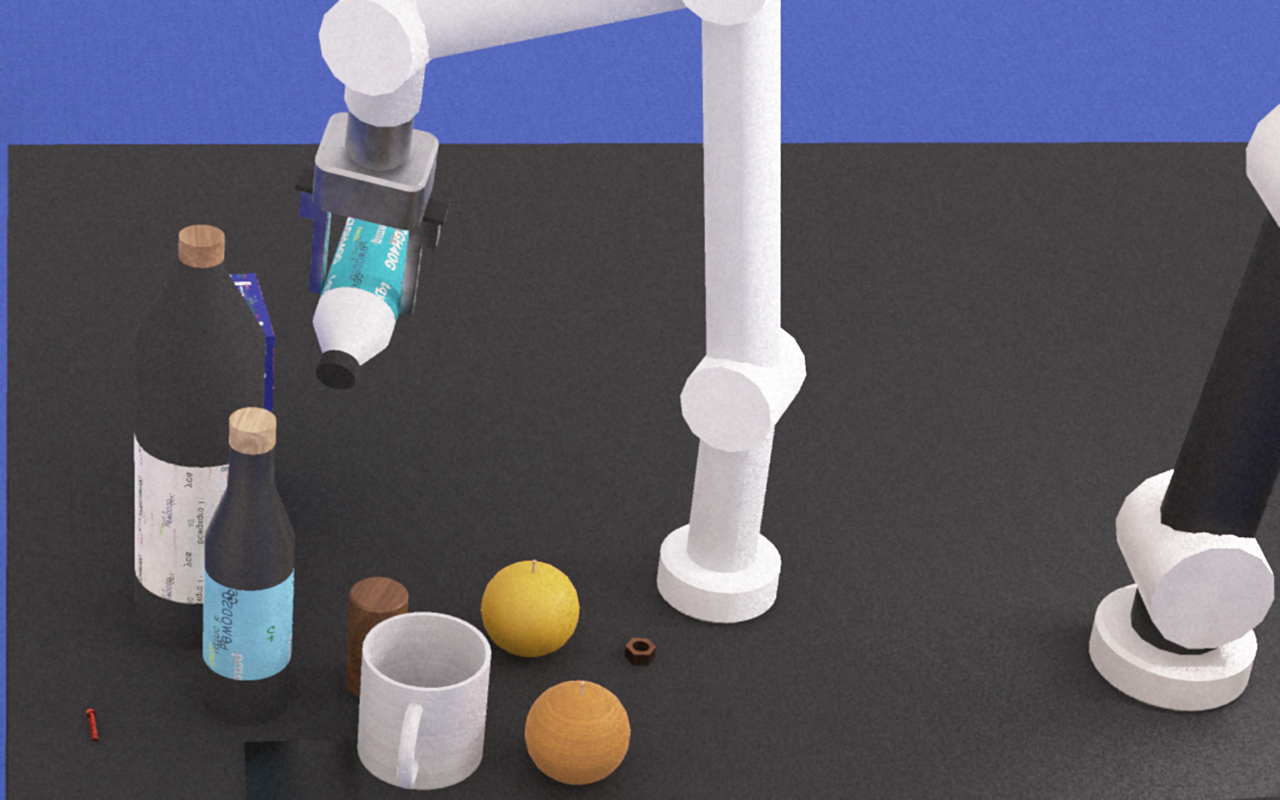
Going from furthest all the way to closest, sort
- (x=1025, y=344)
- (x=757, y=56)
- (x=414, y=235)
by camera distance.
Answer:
(x=1025, y=344) > (x=414, y=235) > (x=757, y=56)

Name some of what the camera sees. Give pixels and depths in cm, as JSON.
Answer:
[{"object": "mug", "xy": [418, 718], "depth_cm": 182.5}]

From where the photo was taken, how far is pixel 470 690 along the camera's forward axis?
1.848 meters

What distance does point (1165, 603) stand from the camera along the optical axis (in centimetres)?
198.0

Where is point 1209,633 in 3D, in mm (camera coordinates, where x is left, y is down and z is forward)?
(-408, 167, 2000)

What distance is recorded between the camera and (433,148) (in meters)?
1.973

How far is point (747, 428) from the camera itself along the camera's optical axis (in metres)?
1.974

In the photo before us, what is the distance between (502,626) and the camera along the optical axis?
1976mm

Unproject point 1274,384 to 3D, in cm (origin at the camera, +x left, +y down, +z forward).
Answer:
(-43.3, -1.1, 190.6)

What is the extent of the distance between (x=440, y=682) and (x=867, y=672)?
0.320 meters

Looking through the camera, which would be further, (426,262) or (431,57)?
(426,262)

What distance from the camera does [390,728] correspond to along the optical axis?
1854mm

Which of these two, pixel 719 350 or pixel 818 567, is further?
pixel 818 567

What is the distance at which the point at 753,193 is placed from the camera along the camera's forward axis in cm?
190.1

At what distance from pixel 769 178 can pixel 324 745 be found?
1.610ft

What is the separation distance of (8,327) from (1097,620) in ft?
3.048

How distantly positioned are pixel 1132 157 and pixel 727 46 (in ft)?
3.397

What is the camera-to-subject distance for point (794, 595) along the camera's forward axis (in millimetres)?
2104
